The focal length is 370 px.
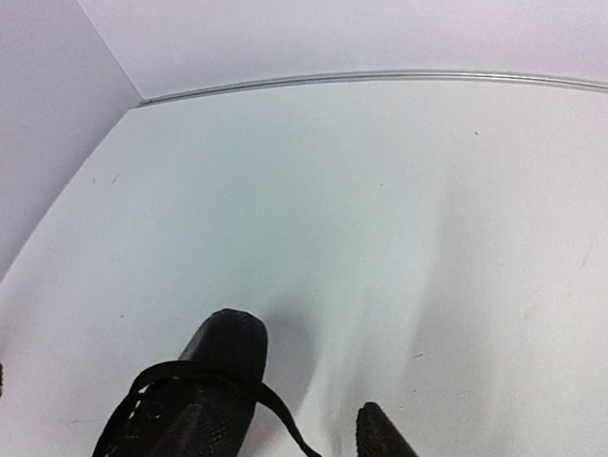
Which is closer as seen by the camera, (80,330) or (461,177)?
(461,177)

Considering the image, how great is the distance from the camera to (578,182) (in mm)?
264

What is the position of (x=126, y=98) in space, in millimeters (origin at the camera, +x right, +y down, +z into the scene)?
(-379, -281, 694)

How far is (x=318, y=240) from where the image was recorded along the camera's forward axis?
12.45 inches

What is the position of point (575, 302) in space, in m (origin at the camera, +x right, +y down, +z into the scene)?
(0.194, 0.051, 0.210)

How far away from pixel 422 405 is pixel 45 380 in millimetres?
375

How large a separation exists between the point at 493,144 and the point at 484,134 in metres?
0.017

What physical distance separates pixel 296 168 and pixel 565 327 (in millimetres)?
292

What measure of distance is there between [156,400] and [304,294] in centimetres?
16.2

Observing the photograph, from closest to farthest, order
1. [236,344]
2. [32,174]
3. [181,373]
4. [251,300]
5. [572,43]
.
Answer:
[181,373] → [236,344] → [251,300] → [572,43] → [32,174]

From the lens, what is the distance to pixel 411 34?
0.425 metres

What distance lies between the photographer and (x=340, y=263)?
29.5 centimetres

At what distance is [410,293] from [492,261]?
0.069 meters

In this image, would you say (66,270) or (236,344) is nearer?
(236,344)

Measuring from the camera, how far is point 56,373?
311 millimetres

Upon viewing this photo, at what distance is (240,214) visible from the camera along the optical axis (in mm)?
367

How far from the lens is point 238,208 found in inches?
14.66

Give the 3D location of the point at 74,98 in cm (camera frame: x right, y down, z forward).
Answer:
(-43.8, -25.2, 58.1)

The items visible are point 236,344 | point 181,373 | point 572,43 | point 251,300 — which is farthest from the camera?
point 572,43

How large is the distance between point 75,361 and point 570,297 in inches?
17.62

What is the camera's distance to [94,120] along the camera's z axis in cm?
63.2

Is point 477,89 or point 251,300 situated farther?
point 477,89

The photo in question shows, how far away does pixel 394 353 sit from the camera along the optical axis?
23.6cm
